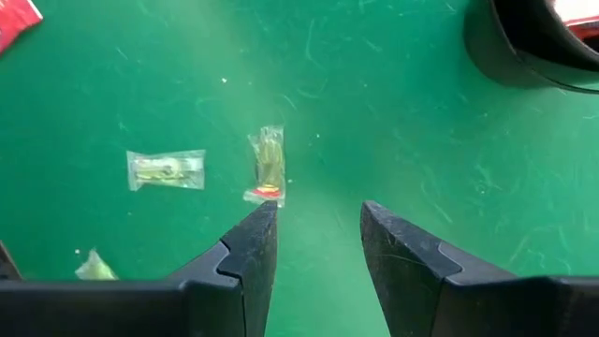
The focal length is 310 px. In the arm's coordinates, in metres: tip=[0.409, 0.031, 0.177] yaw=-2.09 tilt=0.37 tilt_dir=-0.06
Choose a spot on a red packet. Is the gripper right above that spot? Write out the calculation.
Red packet: pixel (20, 20)
Going straight down, the gripper lands at: (341, 182)
Offset right in the image ~ -0.315 m
Offset up in the image ~ 0.158 m
Image right, in the arm's axes = (cos(yaw), sin(yaw)) = (cos(-2.09), sin(-2.09)) = (-0.496, -0.868)
Image up, in the arm's axes = (-sin(yaw), cos(yaw)) = (0.868, -0.496)
Move = offset right * image right + offset up * image up = -0.315 * (-0.496, -0.868) + 0.158 * (0.868, -0.496) = (0.293, 0.195) m
Goal = tip + move = (0.409, 0.031) + (0.293, 0.195) = (0.702, 0.226) m
Distance to move = sqrt(0.293**2 + 0.195**2) = 0.352 m
Lined up (within 0.02 m)? 0.352 >= 0.02, so no
